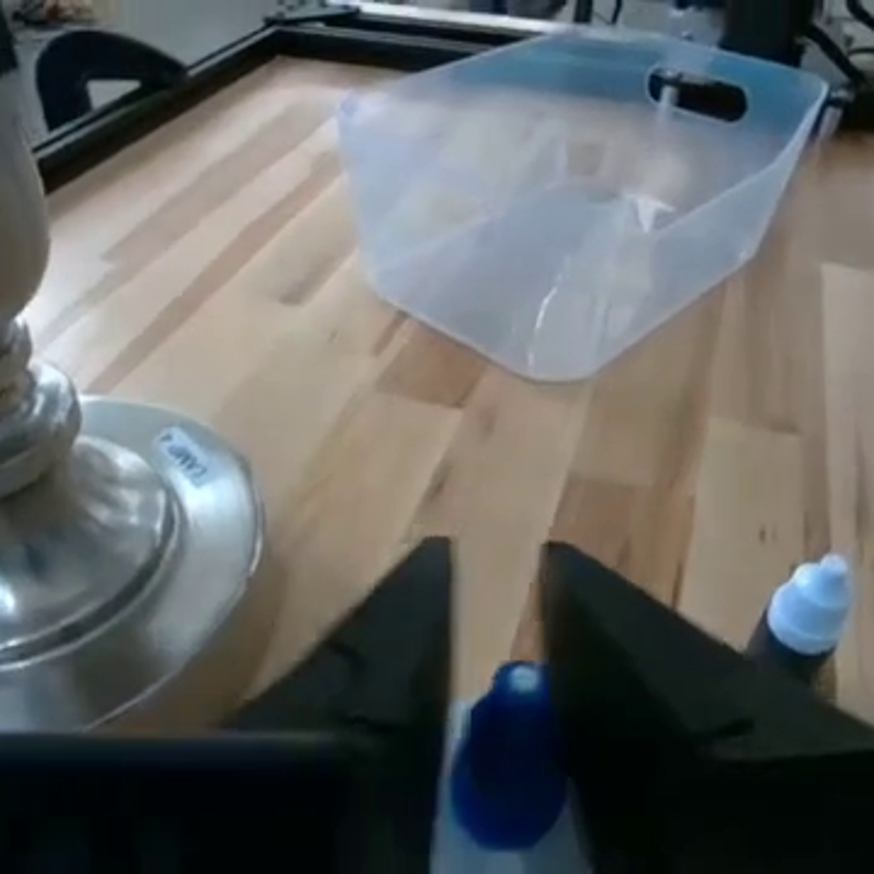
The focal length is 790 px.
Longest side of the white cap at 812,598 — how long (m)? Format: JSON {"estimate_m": 0.026}
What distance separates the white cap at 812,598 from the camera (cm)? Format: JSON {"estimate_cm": 19.4}
